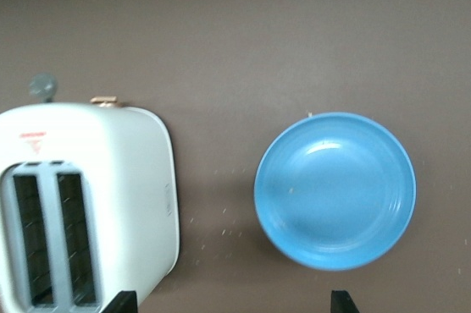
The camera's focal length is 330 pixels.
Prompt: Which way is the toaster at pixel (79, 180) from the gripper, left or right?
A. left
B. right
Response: A

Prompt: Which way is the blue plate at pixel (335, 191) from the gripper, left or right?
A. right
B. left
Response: A

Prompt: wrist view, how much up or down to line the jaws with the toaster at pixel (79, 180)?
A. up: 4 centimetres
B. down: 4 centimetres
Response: A

